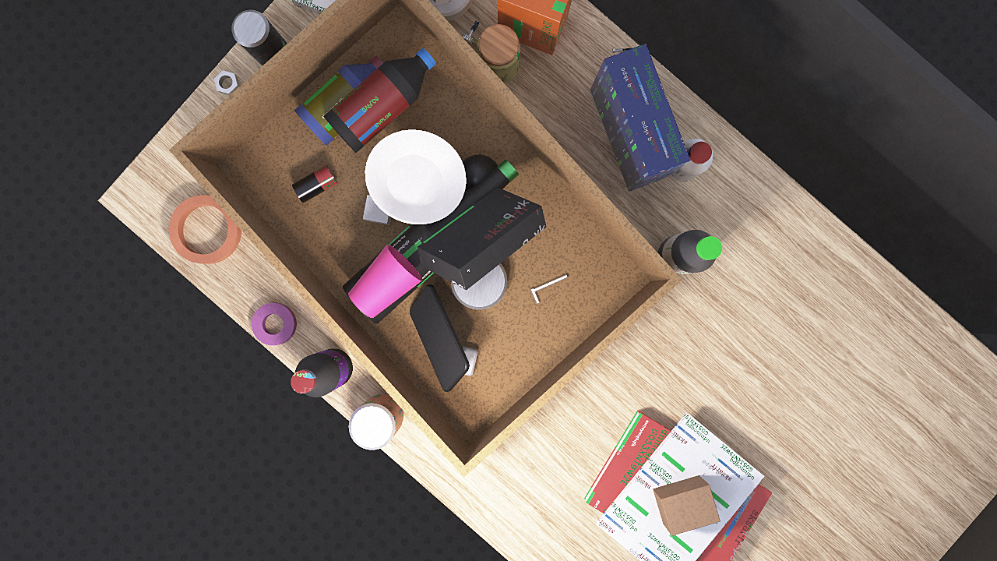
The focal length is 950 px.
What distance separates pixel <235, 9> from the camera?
approximately 2.15 metres
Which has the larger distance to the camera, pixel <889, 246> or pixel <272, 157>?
pixel <889, 246>
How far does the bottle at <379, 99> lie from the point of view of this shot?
approximately 1.34 metres
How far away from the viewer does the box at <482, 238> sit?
approximately 1.29 metres
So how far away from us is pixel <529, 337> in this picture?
approximately 1.45 metres
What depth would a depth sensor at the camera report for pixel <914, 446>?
approximately 1.46 metres
